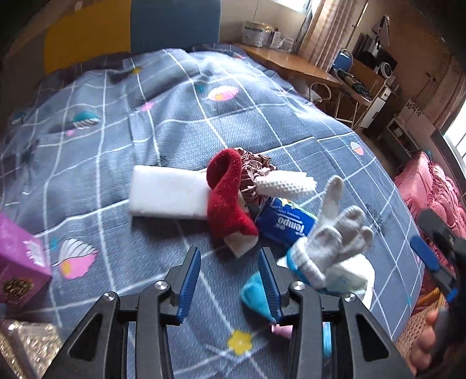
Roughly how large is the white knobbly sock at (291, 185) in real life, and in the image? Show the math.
True span ≈ 6.5 cm
Edge pixels: (255, 183), (316, 187)
Span in pixels = √((316 - 255)² + (187 - 183)²) = 61 px
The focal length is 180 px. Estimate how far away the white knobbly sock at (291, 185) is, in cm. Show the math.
Depth = focal length × true span / span in pixels = 180 × 6.5 / 61 = 19.2 cm
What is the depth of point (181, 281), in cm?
7.6
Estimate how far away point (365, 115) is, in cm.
136.3
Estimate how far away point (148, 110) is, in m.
0.29
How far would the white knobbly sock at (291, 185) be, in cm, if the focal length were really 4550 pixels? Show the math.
Depth = focal length × true span / span in pixels = 4550 × 6.5 / 61 = 484.8 cm
